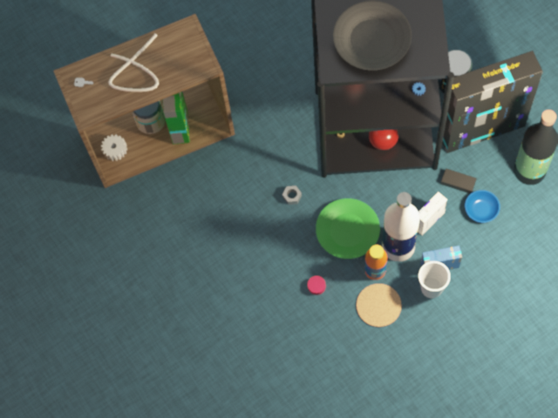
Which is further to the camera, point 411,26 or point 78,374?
point 78,374

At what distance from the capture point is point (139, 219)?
3.026 meters

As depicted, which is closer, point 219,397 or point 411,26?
point 411,26

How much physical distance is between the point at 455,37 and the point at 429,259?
616 millimetres

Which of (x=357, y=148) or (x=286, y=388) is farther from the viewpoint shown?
(x=357, y=148)

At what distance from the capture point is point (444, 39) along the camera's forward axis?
2614 mm

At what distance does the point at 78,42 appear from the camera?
10.508 ft

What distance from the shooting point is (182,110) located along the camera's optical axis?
116.71 inches

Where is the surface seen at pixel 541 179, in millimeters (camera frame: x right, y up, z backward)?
(615, 68, -3002)

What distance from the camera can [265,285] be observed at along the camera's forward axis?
2.953 meters

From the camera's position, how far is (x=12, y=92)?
3.161 metres

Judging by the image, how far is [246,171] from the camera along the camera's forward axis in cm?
305.7

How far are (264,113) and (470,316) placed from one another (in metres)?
0.698

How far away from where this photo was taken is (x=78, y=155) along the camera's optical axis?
309.2 cm

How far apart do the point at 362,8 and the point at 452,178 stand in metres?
0.557

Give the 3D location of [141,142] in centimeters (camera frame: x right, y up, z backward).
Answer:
(-33.1, 16.1, -308.7)

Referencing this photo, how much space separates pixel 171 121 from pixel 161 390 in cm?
61.6
